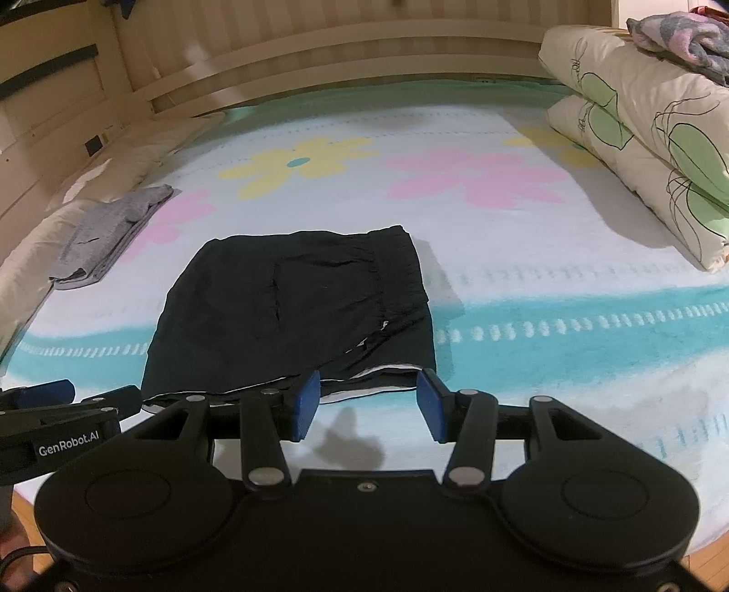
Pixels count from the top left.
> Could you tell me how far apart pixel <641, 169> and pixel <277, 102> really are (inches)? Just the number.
46.2
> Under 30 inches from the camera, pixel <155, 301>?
yes
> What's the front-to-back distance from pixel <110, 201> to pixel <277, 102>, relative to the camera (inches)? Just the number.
15.1
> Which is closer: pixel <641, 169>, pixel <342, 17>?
pixel <641, 169>
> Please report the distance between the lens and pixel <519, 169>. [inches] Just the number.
20.9
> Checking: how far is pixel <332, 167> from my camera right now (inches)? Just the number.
24.4
